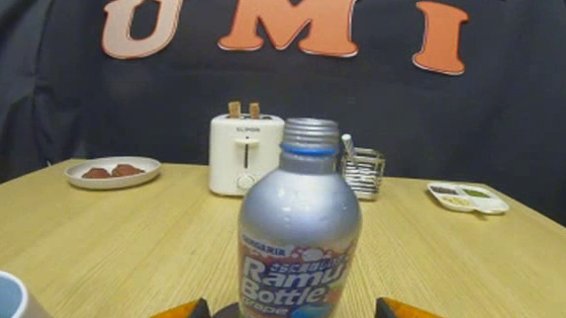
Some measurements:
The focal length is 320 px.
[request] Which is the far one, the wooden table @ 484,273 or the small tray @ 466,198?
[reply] The small tray
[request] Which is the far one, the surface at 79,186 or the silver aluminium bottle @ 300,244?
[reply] The surface at 79,186
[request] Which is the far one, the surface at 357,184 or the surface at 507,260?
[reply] The surface at 357,184
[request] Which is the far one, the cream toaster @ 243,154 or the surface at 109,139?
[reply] The surface at 109,139
